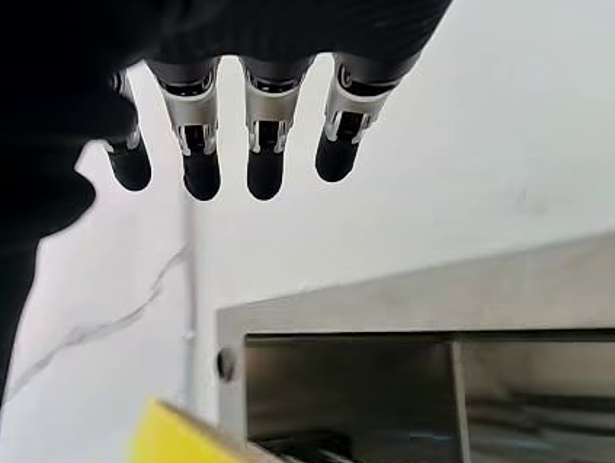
(1) Which of these two is further from the camera: point (244, 272), point (92, 194)?
Solution: point (244, 272)
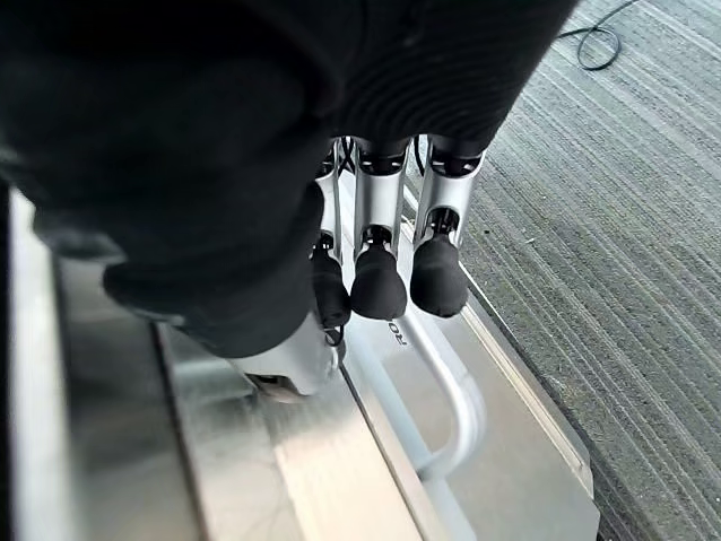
(2) Which of these two is further from the camera: point (156, 419), point (150, 220)?
Solution: point (156, 419)
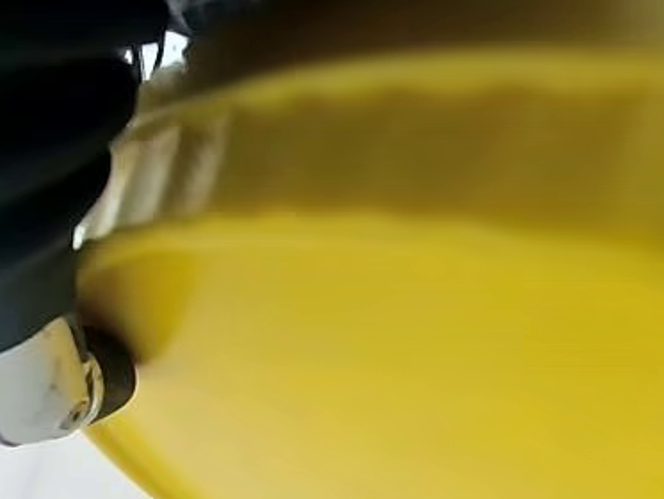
(3) Which of these two is further from the camera: point (273, 451), point (574, 384)?
Solution: point (273, 451)
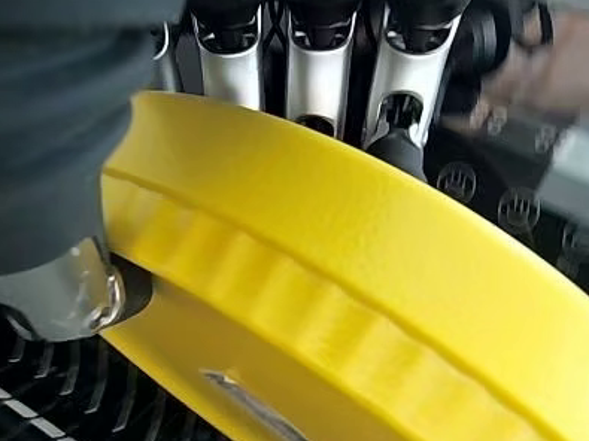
(4) Which of these two is further from the camera: point (513, 324), point (251, 54)?
Solution: point (251, 54)
